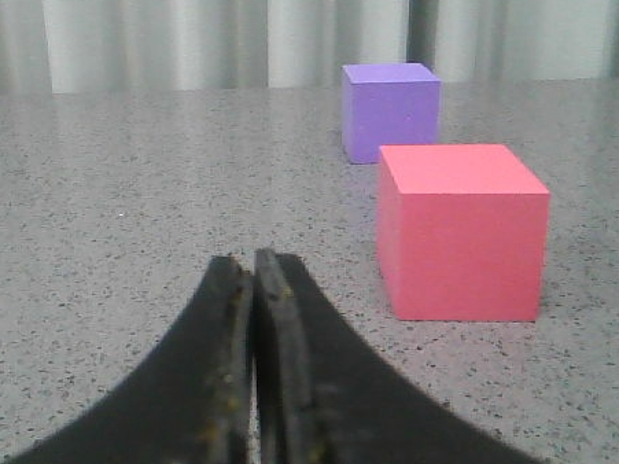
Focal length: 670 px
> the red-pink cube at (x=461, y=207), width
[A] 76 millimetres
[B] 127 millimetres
A
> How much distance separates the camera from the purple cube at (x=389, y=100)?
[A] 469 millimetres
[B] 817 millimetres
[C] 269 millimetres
A
